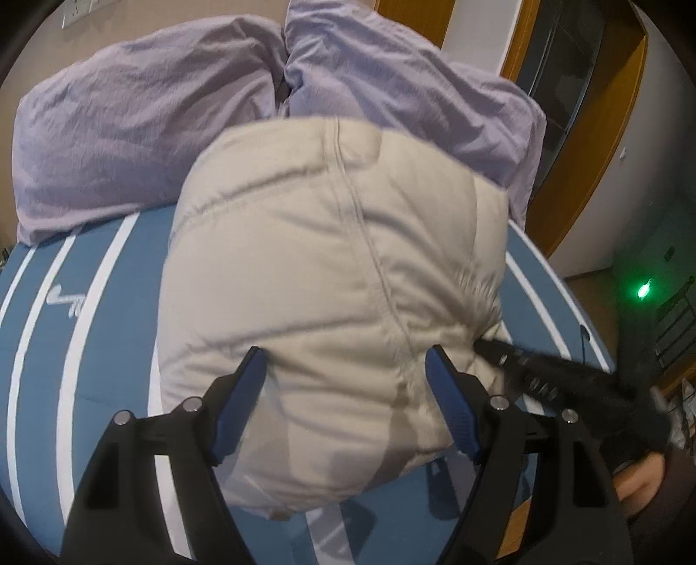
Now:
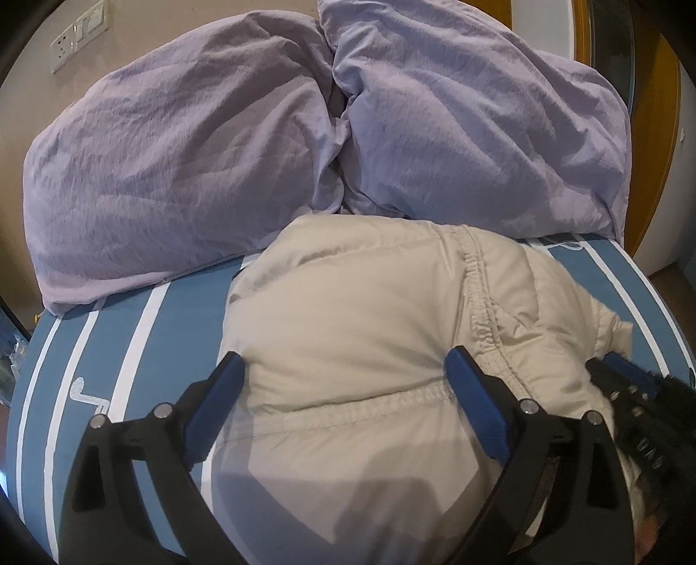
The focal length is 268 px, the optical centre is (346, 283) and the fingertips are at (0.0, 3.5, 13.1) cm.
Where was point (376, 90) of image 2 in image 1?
[309, 87]
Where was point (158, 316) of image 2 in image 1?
[129, 236]
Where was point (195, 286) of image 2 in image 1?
[160, 217]
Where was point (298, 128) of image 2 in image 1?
[252, 107]
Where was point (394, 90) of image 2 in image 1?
[322, 88]
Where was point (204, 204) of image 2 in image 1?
[179, 153]
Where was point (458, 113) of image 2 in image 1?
[365, 106]
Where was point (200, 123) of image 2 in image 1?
[187, 95]
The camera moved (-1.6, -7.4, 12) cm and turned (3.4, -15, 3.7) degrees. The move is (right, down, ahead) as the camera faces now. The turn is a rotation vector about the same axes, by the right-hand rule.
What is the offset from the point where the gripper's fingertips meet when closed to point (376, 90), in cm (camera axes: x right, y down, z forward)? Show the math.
Match in image 1: (309, 87)
Lens distortion: too large to triangulate
Estimated depth: about 22.3 cm
Right of the camera: about 3.1 cm
Down from the camera: about -20.0 cm
From the fingertips = (right, down, depth) - fingertips = (3.1, -20.0, 22.3) - (0.0, 3.5, 13.1) = (3.1, -23.5, 9.2) cm
Between the fingers? no
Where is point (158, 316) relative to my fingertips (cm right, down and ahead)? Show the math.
Match in image 1: (129, 236)
Lens distortion: too large to triangulate
Estimated depth: about 26.0 cm
Right of the camera: about -22.3 cm
Down from the camera: about 3.9 cm
From the fingertips = (right, down, depth) - fingertips = (-22.3, 3.9, 26.0) - (0.0, 3.5, 13.1) = (-22.3, 0.4, 12.9) cm
Between the fingers? no
